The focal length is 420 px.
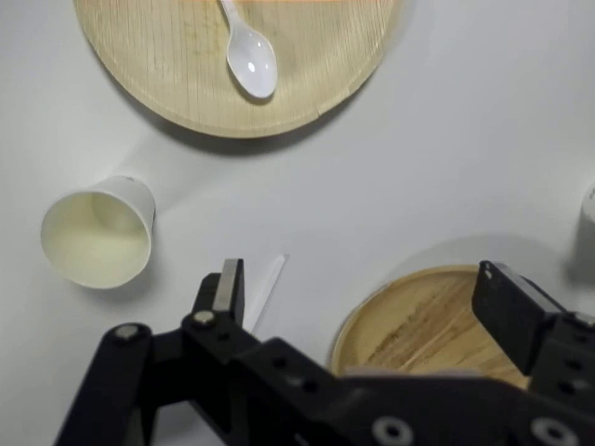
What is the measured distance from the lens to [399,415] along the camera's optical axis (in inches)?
2.93

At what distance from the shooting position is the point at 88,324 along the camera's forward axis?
0.41 meters

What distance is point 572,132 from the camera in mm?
421

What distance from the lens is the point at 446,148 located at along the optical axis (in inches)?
16.02

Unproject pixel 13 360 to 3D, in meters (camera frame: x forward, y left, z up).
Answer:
(0.414, 0.287, -0.140)

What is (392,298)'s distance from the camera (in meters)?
0.45

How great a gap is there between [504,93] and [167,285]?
1.194 feet

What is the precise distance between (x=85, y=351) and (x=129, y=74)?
0.919 feet

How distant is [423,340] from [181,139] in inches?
13.22

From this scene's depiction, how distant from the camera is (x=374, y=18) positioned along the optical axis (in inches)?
13.61

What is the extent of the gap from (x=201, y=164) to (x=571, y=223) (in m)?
0.38

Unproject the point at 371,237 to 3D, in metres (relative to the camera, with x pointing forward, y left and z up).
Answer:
(0.428, -0.073, -0.015)

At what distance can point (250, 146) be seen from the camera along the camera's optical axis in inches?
14.83

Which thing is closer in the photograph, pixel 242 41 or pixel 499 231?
pixel 242 41

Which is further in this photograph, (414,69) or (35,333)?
(35,333)

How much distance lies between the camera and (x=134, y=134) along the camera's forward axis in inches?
14.10

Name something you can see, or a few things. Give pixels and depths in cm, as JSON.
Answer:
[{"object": "table", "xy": [442, 155], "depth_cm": 40.9}, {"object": "pale plate", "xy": [163, 80], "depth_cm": 33.6}, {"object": "cup", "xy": [95, 241], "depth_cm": 35.1}, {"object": "loose white spoon", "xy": [267, 292], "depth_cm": 43.1}, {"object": "streaked wooden plate", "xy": [416, 323], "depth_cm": 47.0}]

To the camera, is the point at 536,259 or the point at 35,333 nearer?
the point at 35,333
